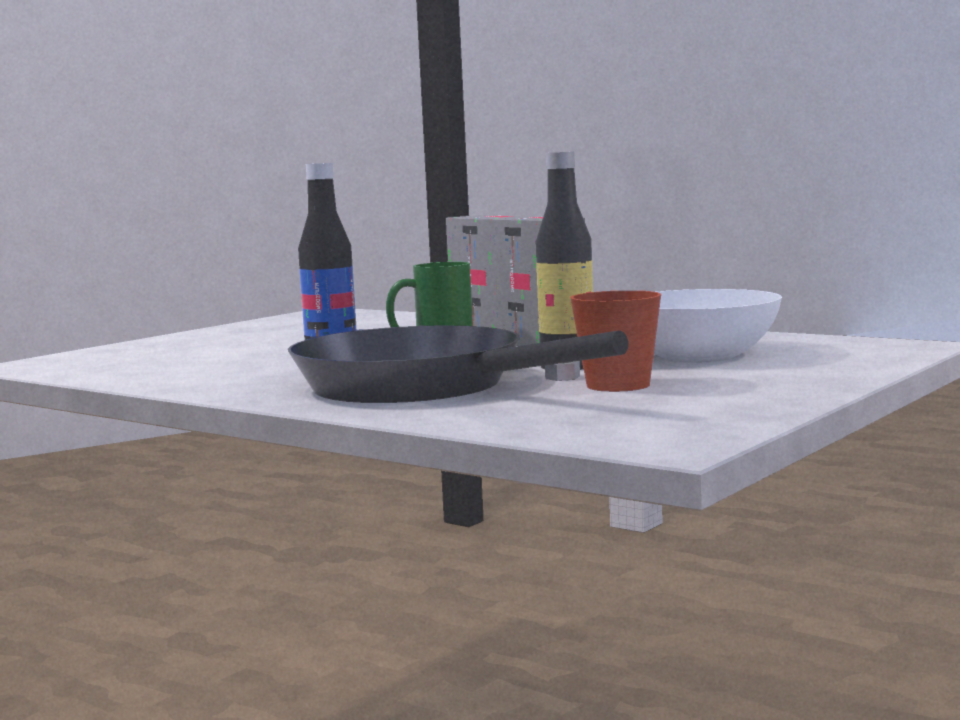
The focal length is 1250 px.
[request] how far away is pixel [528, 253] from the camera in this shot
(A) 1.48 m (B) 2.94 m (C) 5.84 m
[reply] (A) 1.48 m
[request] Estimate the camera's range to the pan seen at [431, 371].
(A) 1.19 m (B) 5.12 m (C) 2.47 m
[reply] (A) 1.19 m
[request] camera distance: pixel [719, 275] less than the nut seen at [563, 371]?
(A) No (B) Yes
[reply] (A) No
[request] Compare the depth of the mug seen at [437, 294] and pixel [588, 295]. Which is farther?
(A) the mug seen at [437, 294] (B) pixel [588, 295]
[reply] (A) the mug seen at [437, 294]
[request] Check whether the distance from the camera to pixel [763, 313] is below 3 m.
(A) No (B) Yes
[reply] (B) Yes
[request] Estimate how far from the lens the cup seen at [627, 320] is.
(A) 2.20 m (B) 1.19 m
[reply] (B) 1.19 m
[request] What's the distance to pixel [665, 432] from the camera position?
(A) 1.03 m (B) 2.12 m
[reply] (A) 1.03 m
